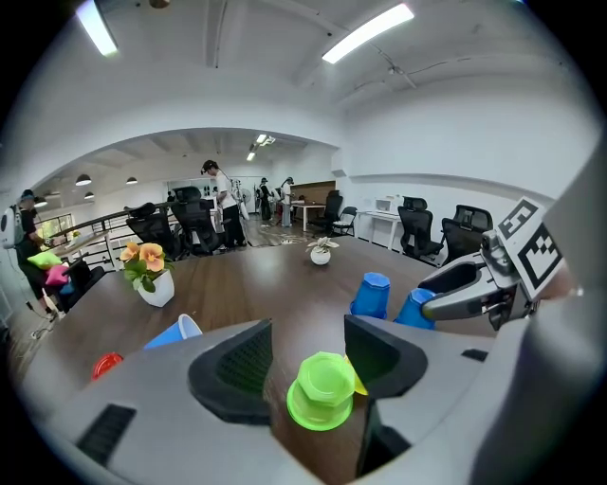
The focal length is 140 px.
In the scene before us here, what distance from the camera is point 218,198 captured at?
2.042 m

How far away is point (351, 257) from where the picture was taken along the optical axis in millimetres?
520

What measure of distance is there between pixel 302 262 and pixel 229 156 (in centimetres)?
586.0

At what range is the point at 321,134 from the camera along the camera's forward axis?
2.452 metres

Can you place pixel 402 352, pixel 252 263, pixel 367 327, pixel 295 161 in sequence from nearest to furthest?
pixel 402 352, pixel 367 327, pixel 252 263, pixel 295 161

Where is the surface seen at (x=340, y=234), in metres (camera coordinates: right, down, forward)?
(0.802, -0.275, 3.339)

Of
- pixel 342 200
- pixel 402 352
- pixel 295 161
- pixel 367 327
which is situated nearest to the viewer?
pixel 402 352

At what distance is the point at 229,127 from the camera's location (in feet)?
5.789

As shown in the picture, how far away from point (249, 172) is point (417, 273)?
5.934 meters

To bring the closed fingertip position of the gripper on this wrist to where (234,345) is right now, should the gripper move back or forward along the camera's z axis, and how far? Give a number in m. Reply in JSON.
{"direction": "back", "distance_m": 0.053}

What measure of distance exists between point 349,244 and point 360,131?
3.054 meters

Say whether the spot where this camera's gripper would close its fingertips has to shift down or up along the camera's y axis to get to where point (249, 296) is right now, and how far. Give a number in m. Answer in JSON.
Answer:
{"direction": "down", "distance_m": 0.059}

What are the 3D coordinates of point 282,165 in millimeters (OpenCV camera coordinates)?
(-935, -3149, 5097)

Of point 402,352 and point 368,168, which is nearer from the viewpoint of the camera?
point 402,352

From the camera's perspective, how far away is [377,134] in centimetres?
210.5

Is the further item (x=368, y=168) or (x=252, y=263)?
(x=368, y=168)

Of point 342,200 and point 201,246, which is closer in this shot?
point 201,246

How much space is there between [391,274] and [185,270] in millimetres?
649

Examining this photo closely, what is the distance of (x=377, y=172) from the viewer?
7.676ft

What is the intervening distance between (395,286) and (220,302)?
1.392 ft

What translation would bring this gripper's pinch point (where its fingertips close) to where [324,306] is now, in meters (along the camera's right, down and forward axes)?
(0.030, 0.070, 0.168)

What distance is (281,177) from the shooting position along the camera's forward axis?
521.4cm

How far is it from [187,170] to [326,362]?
6289 millimetres

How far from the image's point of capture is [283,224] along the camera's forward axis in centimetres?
460.8

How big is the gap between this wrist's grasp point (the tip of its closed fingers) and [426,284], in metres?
0.197

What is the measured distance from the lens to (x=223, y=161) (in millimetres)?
4361

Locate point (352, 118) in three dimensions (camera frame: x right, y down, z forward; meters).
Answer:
(1.003, -2.779, 2.432)
